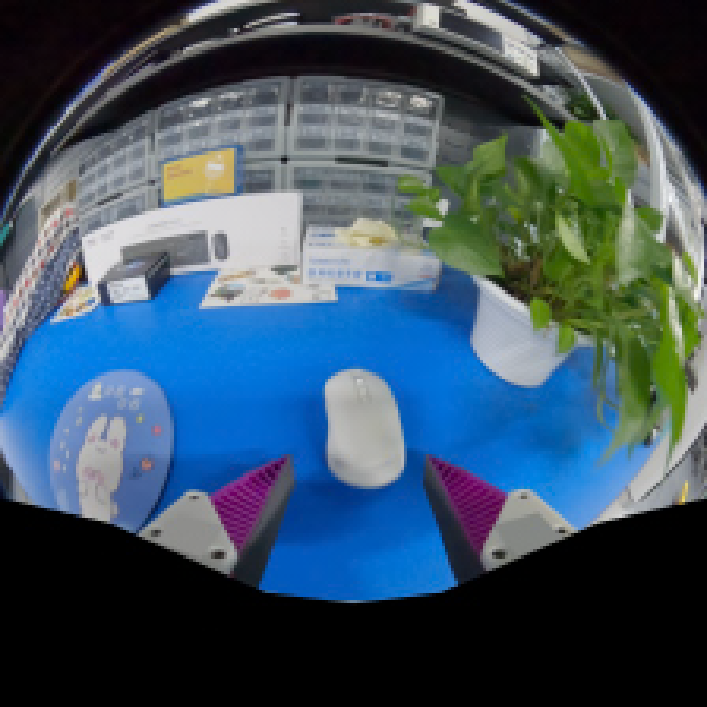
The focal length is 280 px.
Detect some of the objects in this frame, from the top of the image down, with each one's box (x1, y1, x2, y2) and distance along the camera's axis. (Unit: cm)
yellow box: [161, 145, 243, 205], 33.7 cm
clear plastic drawer cabinet: [284, 161, 432, 230], 45.9 cm
clear plastic drawer cabinet: [243, 161, 284, 193], 40.8 cm
white keyboard box: [82, 193, 303, 284], 41.7 cm
blue and white tissue box: [303, 227, 442, 290], 39.9 cm
small black box: [98, 252, 170, 306], 34.0 cm
sticker sheet: [202, 265, 338, 309], 41.7 cm
white computer mouse: [325, 369, 407, 489], 19.6 cm

